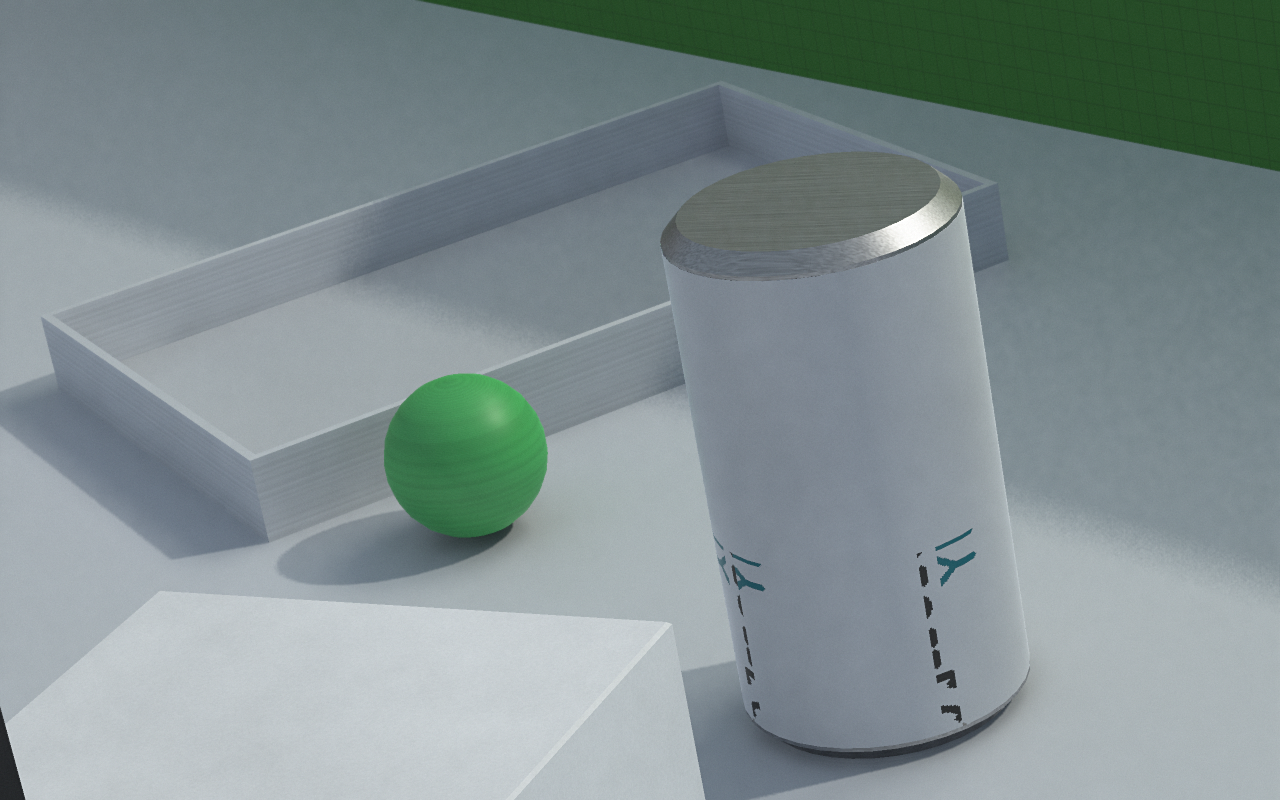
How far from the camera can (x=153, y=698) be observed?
72.5cm

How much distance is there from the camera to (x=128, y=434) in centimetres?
105.5

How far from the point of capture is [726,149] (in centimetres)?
119.3

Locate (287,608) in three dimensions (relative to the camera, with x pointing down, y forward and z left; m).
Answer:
(0.043, 0.753, 0.073)

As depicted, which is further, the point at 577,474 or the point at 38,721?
the point at 577,474

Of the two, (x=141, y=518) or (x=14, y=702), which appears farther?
(x=141, y=518)

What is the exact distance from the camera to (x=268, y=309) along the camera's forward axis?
3.702 feet

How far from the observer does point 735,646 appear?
81.9cm

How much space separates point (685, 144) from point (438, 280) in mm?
109

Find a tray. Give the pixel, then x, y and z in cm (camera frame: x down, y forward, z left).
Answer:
(433, 306), at (-2.8, 110.6, 6.3)

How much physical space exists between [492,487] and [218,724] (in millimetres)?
228

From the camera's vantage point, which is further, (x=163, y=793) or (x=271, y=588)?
(x=271, y=588)

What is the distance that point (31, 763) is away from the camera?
2.323 ft

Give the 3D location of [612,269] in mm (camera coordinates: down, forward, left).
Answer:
(-40, 1108, 8)

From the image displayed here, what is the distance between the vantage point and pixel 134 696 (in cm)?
72.8

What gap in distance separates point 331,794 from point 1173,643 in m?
0.239

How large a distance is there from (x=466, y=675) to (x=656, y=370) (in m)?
0.315

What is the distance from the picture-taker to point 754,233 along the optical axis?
2.533ft
